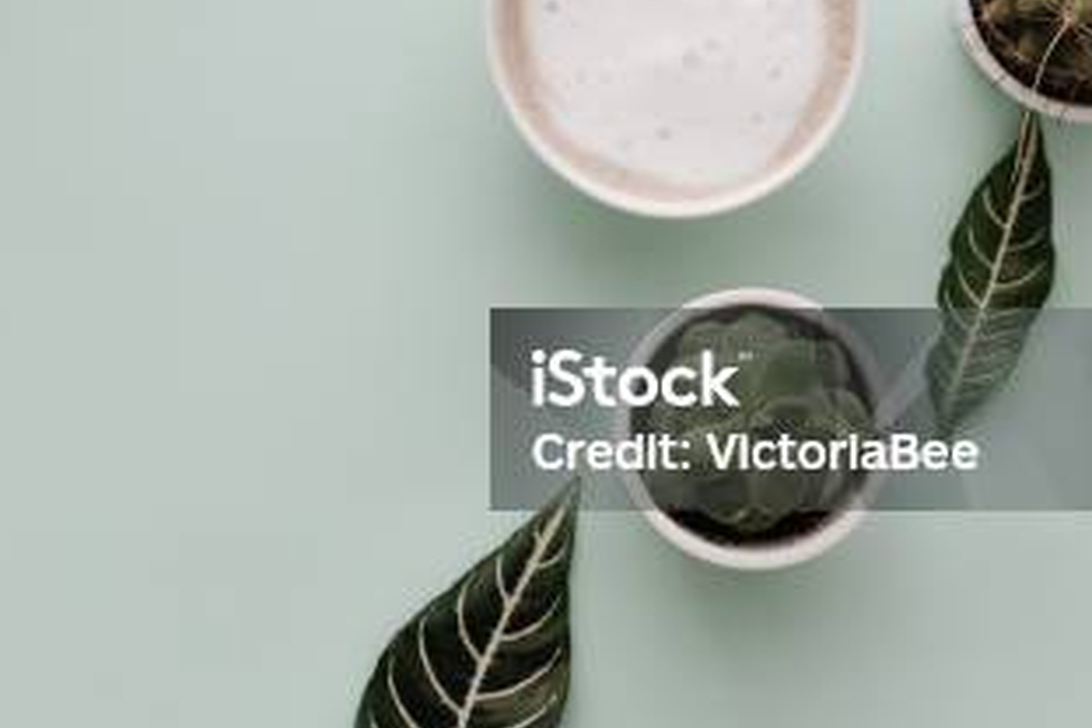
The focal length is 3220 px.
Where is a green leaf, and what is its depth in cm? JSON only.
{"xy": [995, 278], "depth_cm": 81.4}
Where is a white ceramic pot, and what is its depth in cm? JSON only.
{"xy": [817, 533], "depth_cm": 78.2}
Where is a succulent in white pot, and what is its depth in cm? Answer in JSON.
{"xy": [768, 407], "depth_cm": 76.1}
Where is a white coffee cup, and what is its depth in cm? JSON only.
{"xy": [649, 64], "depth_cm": 78.5}
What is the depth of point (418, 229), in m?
0.824
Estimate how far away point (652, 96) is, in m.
0.785
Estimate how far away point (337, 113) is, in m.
0.824
